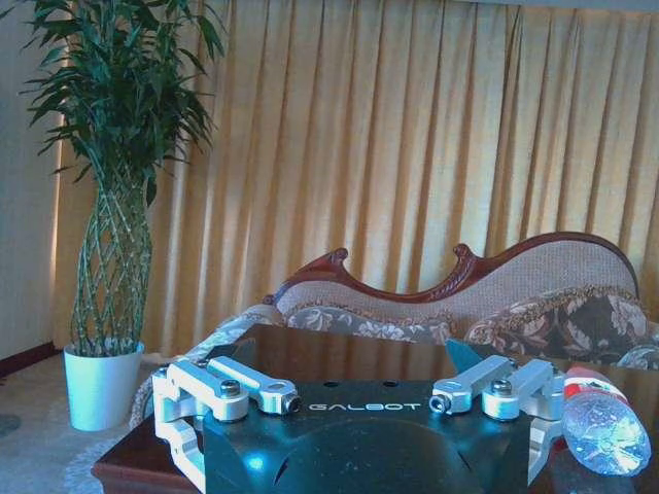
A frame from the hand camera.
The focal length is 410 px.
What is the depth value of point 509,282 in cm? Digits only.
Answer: 182
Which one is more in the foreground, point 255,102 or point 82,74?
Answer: point 82,74
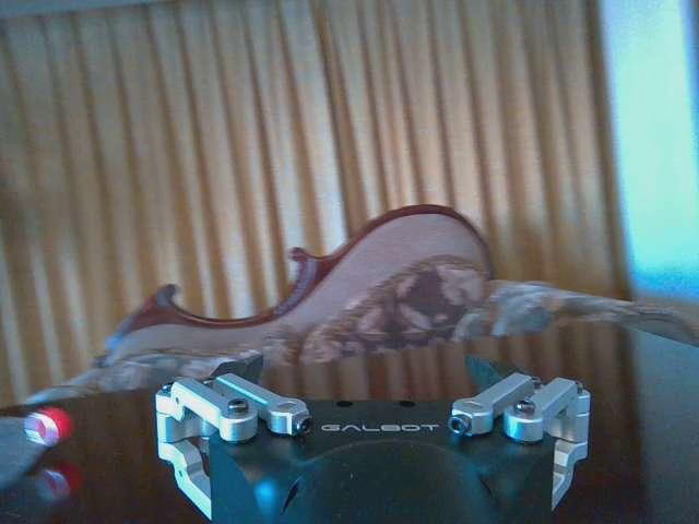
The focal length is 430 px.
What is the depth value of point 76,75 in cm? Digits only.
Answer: 222
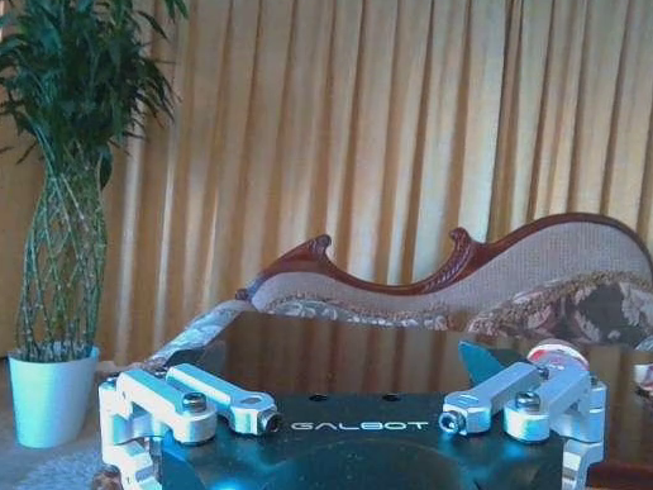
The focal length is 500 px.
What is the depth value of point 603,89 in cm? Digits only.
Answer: 255
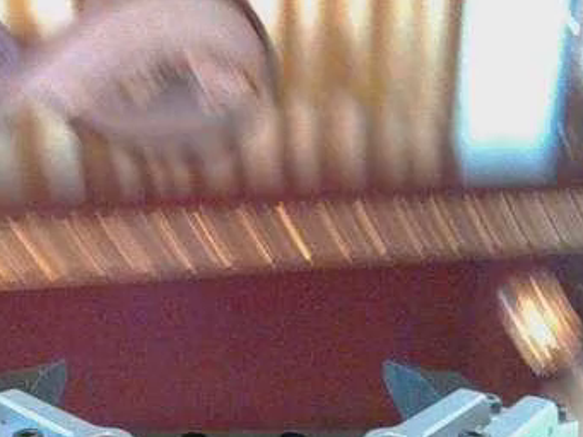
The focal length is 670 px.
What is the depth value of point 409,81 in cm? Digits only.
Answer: 256
